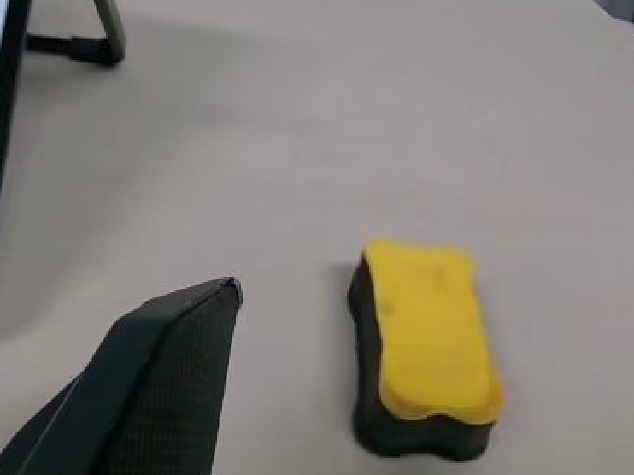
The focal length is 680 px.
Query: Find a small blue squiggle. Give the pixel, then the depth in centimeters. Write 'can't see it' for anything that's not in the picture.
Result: can't see it
Query: Find the distance between the eraser near (426, 347) and the camera. In centimeters, please. Write 'can't see it' for anything that's not in the picture.
Result: ~18.5 cm.
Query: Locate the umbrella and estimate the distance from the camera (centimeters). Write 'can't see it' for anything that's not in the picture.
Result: can't see it
